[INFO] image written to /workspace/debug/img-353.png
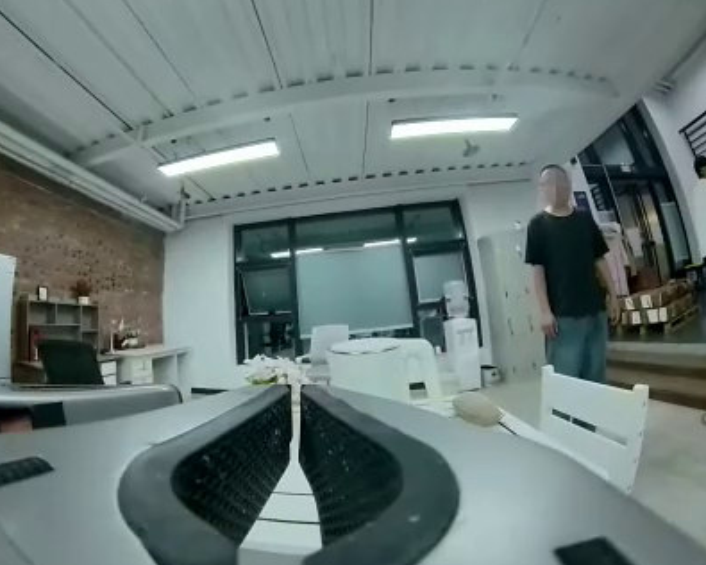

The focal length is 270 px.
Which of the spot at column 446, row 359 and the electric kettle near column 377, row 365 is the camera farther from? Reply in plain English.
The spot at column 446, row 359 is the more distant one.

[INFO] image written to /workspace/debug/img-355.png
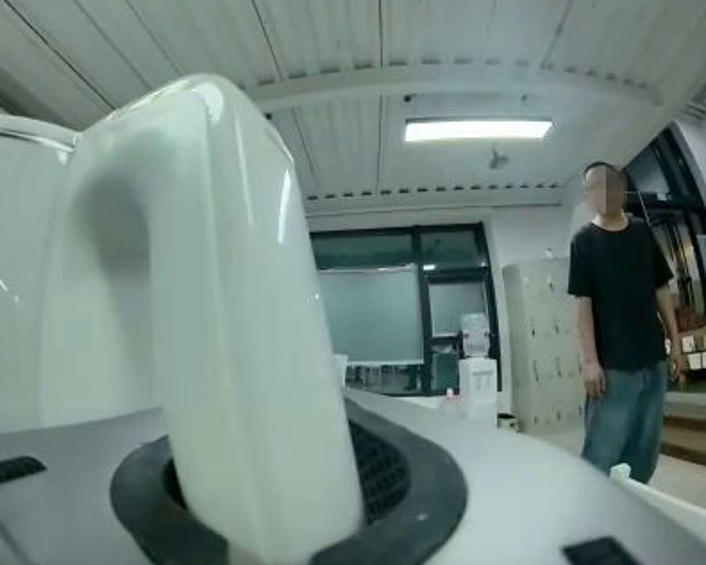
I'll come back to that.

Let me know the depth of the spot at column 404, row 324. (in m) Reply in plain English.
Roughly 3.46 m.

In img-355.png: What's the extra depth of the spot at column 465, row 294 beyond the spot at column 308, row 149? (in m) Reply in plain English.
About 1.11 m further away.

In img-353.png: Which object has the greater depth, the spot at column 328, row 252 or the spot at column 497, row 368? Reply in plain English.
The spot at column 328, row 252, I'd say.

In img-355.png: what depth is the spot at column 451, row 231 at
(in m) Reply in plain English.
It's roughly 3.72 m from the lens.

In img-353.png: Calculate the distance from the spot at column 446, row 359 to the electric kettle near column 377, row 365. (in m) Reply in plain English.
Estimated: 3.13 m.

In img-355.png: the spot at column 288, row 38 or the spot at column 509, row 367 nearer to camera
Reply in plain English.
The closer one is the spot at column 288, row 38.

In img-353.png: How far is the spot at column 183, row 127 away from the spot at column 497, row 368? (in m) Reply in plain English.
4.33 m or so.

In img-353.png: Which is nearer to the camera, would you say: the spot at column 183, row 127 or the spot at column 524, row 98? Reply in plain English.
Should be the spot at column 183, row 127.

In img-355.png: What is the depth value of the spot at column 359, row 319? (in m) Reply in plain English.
3.49 m, roughly.

